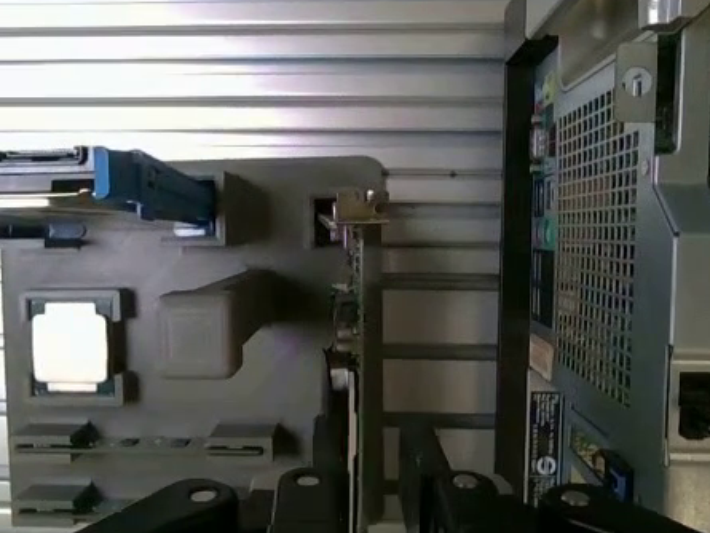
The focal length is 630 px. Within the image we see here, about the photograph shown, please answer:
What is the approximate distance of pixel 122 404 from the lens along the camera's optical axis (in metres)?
0.341

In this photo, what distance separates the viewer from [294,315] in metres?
0.349

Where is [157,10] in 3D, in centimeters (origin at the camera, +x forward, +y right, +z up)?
(35.0, -11.3, 14.6)

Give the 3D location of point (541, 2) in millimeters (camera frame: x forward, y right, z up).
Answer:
(269, 79, 112)

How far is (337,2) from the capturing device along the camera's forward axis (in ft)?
1.144

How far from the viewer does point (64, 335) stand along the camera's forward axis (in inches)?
13.27

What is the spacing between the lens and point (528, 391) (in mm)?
339

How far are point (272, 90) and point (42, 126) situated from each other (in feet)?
0.444

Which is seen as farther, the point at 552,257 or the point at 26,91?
the point at 26,91

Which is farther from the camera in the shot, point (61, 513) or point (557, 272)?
point (61, 513)

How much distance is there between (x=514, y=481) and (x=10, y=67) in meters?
0.367

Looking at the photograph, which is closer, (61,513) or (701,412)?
(701,412)

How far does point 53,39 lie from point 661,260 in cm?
33.6

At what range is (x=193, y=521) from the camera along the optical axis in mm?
94

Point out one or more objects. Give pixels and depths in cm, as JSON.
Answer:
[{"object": "gpu", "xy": [355, 321], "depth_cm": 28.6}]

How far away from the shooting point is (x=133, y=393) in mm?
351

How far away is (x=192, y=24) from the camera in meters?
0.351

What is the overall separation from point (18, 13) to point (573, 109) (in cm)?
30.9
